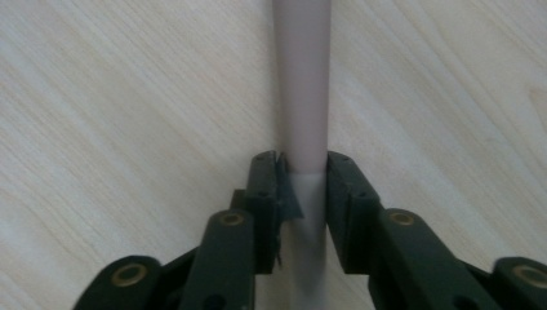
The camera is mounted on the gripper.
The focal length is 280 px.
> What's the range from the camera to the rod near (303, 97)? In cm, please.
8.4 centimeters.
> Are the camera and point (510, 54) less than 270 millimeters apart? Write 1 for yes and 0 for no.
1
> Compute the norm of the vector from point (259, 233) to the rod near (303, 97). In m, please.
0.041 meters.
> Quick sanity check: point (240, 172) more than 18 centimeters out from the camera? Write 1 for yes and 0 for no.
0
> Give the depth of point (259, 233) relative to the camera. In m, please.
0.074 meters.
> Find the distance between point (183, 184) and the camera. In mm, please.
116 millimeters.
